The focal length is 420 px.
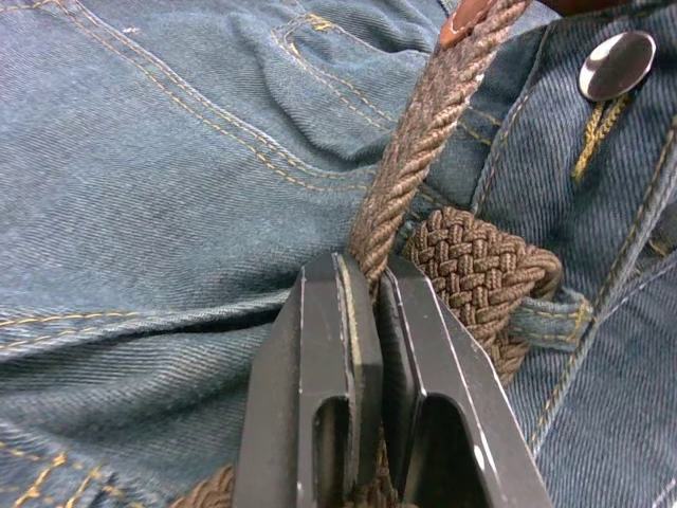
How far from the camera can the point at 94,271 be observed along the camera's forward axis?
0.363 feet

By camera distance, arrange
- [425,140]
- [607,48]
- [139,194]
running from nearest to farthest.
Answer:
1. [425,140]
2. [607,48]
3. [139,194]

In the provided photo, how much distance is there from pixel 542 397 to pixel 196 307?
85mm

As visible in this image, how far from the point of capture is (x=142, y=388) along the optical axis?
8.3 centimetres

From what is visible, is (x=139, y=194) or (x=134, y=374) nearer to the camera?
(x=134, y=374)

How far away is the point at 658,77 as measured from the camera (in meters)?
0.088

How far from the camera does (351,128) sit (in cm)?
15.8

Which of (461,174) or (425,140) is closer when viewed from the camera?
(425,140)

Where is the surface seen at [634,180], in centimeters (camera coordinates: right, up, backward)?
(6.3, 1.5, -8.7)

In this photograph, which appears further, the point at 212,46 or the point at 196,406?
the point at 212,46

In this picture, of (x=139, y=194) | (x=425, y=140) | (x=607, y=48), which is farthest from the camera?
(x=139, y=194)

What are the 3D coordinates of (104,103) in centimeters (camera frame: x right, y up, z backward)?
(-8.9, 5.7, -15.8)

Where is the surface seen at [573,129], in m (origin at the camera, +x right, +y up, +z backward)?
(0.056, 0.029, -0.097)

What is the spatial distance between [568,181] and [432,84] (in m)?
0.041

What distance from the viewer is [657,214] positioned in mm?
86

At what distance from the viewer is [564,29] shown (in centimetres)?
10.5

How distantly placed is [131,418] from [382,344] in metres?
0.053

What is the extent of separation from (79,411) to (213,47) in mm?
162

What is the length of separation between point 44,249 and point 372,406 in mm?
103

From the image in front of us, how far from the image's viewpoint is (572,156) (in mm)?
96

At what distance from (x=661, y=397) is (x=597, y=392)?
1.6cm

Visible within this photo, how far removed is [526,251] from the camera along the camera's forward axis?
8.5cm

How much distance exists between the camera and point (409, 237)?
9.9cm
